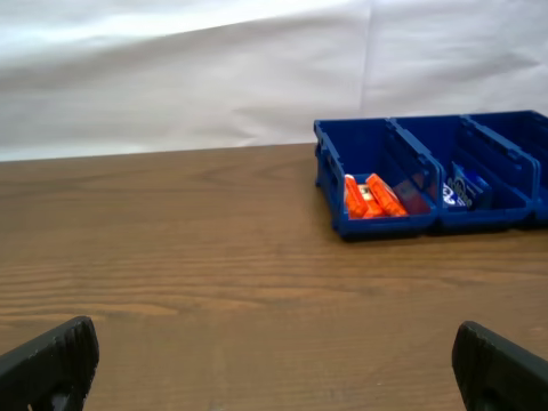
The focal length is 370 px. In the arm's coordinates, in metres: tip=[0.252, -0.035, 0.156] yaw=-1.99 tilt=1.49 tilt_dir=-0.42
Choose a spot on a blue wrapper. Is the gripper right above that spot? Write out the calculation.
Blue wrapper: at (472, 188)
Where the gripper would land: below the image
Gap right in the image ≈ 0.210 m
Gap up in the image ≈ 0.310 m
Image right, in the arm's axes = (cos(yaw), sin(yaw)) = (cos(-1.99), sin(-1.99)) = (-0.407, -0.913)
Image up, in the arm's axes = (-sin(yaw), cos(yaw)) = (0.913, -0.407)
Move = gap right * image right + gap up * image up = 0.210 * (-0.407, -0.913) + 0.310 * (0.913, -0.407) = (0.198, -0.318) m
New position = tip + move = (0.252, -0.035) + (0.198, -0.318) = (0.450, -0.353) m
Length of the move = sqrt(0.198^2 + (-0.318)^2) = 0.375 m
Lined up (within 0.02 m)? 0.375 >= 0.02, so no
